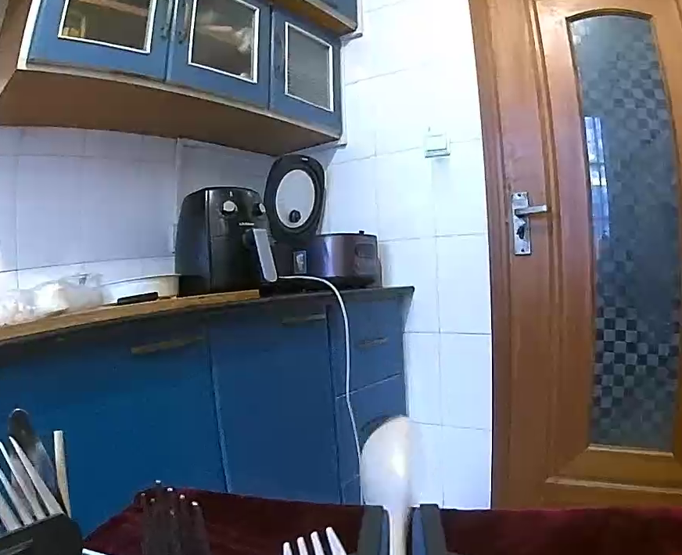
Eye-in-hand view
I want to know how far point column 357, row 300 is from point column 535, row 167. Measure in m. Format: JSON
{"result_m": 0.63}
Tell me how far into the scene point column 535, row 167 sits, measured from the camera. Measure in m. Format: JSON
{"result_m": 1.26}
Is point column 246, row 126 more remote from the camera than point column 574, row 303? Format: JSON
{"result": true}
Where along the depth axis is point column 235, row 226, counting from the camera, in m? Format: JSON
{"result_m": 1.19}
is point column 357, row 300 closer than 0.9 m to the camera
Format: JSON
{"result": false}
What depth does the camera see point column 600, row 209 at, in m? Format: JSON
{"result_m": 1.17}
